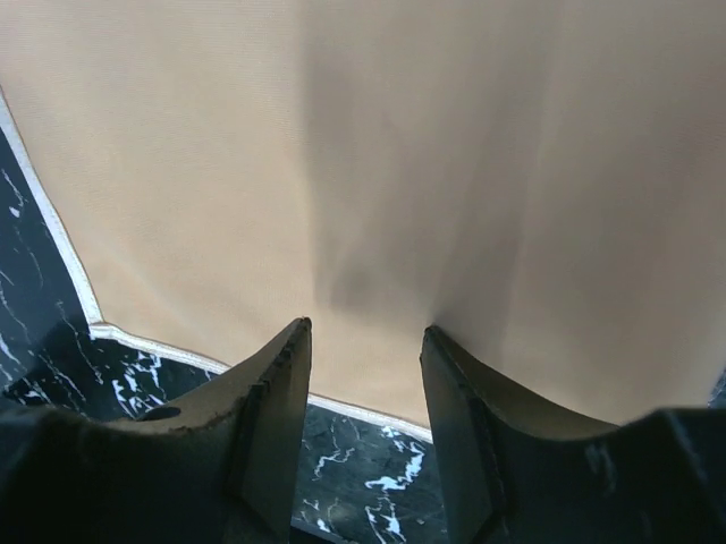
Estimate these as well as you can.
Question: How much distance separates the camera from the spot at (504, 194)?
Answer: 11.3 centimeters

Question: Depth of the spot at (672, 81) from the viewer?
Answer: 9.0 centimeters

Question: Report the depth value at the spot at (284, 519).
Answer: 11.2 centimeters

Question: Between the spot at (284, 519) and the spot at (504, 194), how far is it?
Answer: 10.0 centimeters

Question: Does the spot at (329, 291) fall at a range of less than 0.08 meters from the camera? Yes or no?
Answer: No

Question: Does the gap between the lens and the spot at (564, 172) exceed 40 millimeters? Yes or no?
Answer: Yes

